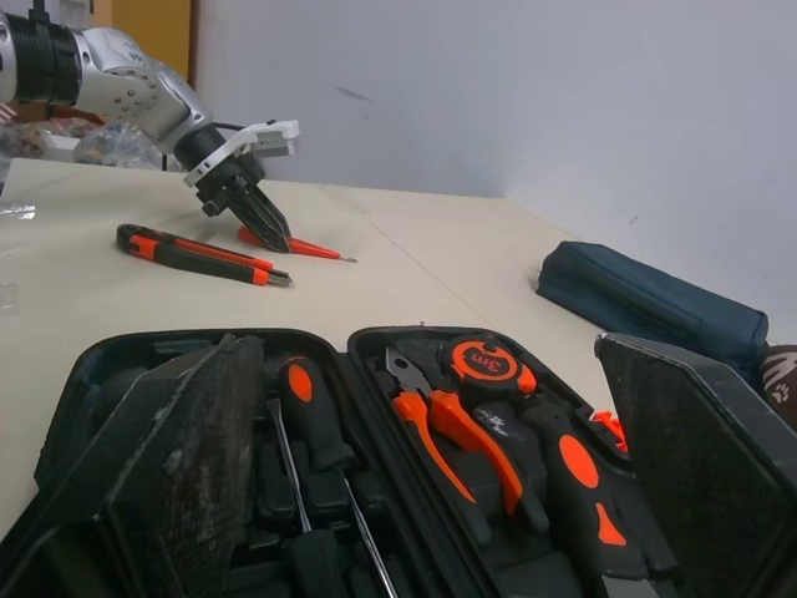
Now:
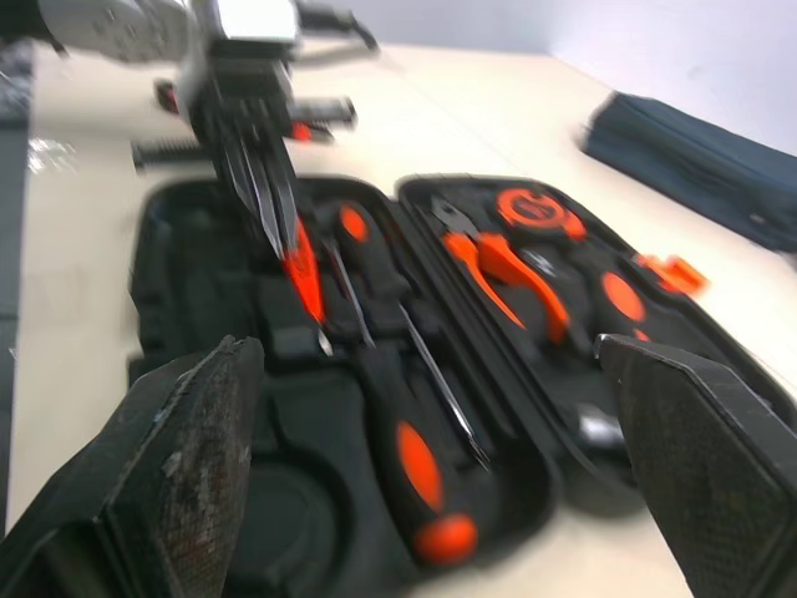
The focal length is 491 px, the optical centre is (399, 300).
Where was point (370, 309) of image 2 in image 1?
[310, 487]
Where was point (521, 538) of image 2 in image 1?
out of view
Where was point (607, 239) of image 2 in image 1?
[561, 394]
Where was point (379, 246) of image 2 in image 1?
[325, 408]
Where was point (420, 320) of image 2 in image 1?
[363, 497]
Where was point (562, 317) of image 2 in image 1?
[516, 485]
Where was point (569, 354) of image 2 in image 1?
[524, 531]
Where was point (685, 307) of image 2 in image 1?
hidden
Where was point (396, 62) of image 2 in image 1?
[358, 204]
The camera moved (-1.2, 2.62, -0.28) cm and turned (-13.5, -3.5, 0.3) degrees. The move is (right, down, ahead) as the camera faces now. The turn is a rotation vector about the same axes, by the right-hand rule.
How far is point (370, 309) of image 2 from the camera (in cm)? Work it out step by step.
Same point in image 1: (310, 487)
Lens distortion: small
Corrected for the turn = (310, 487) rotated by (13.5, 3.5, -0.3) degrees = (346, 363)
Shift in y = 363 - 309 = 54 px
Pixels from centre = 363 - 300 = 63 px
Depth = (focal length * move down - pixels from centre * move ahead) / shift = (491 * 2.62 - 63 * (-0.28)) / 54 = (1286.42 - (-17.64)) / 54 = 1304.06 / 54 = 24.1 cm
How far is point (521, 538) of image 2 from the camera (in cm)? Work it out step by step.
Same point in image 1: out of view, so can't triangulate
Depth by eye: about 16.4 cm
